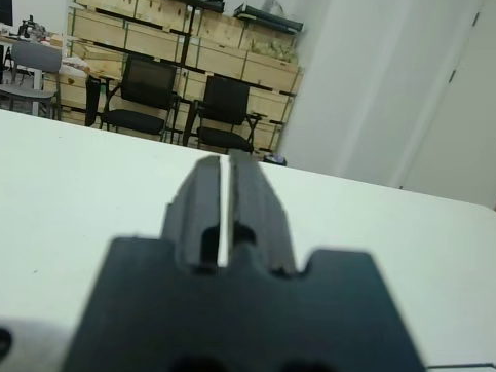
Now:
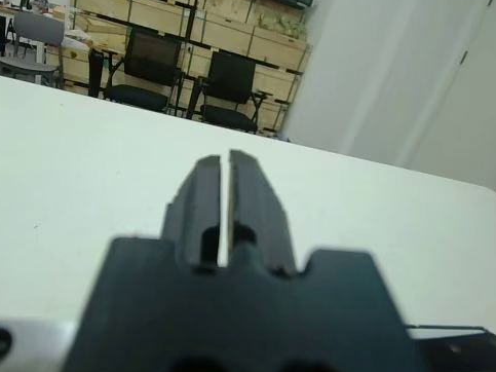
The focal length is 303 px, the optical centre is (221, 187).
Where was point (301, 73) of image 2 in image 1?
[294, 94]
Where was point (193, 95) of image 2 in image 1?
[189, 117]
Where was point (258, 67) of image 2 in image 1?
[252, 89]
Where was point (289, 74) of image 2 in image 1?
[282, 96]
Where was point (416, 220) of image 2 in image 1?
[417, 244]
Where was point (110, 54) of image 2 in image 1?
[107, 80]
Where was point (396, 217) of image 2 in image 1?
[397, 242]
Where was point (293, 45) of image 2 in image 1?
[285, 68]
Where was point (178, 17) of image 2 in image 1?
[173, 44]
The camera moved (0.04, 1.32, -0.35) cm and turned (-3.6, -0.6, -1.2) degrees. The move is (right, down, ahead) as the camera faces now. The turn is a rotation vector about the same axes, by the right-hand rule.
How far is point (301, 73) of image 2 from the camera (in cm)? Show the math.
Match in image 1: (294, 94)
Lens distortion: small
Without the rotation = (294, 94) rotated by (3.6, 0.6, 1.2) degrees = (301, 74)
Shift in y = 74 - 73 = 1 px, too small to triangulate
Estimated depth ≈ 263.4 cm
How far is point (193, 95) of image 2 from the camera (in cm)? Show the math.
Match in image 1: (189, 117)
Lens distortion: small
Without the rotation = (189, 117) rotated by (3.6, 0.6, 1.2) degrees = (193, 96)
Shift in y = 96 - 95 = 1 px, too small to triangulate
Estimated depth ≈ 234.8 cm
